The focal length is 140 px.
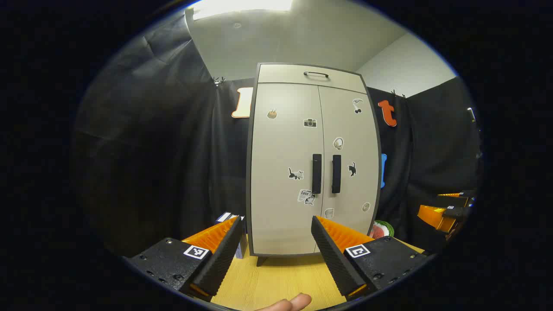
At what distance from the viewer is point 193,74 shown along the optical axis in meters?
0.553

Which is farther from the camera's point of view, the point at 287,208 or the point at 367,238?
the point at 287,208

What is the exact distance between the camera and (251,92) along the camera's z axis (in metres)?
0.939

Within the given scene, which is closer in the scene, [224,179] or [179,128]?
[179,128]

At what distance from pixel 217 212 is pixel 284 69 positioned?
3.478 feet

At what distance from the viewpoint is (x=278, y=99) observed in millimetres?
477

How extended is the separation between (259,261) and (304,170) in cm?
52.5

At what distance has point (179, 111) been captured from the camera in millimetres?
525

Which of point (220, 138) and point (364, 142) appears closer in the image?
point (364, 142)

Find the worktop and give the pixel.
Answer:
[281,276]

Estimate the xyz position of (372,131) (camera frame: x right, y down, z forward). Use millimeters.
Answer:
(393, -122, 458)

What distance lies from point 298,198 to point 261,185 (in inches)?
5.25

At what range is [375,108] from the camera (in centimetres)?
83.9

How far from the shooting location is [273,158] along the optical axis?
0.454 metres

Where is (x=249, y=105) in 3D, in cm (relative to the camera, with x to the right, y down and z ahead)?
(-19.0, -43.4, 92.6)

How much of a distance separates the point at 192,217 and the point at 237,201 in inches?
13.47

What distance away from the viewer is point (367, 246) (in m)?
0.061

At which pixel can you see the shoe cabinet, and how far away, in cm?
(285,142), 45.9 cm

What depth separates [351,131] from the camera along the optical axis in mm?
460
